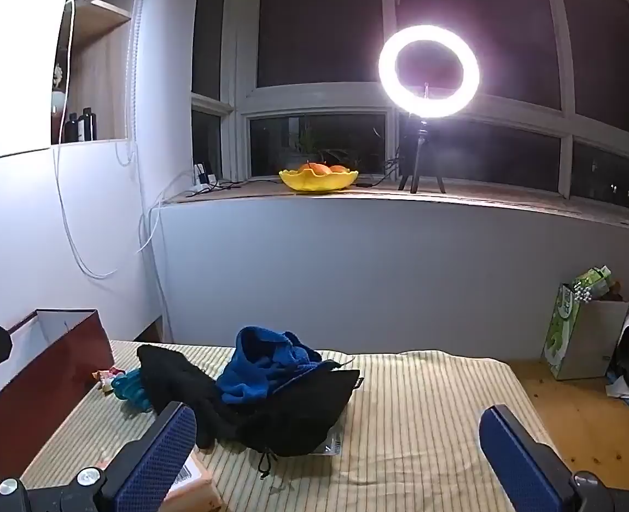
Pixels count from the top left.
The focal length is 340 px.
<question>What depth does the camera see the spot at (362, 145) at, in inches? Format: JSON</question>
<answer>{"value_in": 57.5}</answer>
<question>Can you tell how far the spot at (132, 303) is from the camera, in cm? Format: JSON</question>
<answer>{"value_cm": 81.1}</answer>
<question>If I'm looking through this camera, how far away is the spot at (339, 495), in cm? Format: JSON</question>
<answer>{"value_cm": 25.6}</answer>
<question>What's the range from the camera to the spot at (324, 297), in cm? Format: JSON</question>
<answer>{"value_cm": 85.9}</answer>
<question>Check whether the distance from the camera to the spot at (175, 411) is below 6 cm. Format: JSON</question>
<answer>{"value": false}</answer>
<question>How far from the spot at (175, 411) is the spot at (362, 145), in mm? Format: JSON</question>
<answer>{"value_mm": 1499}</answer>
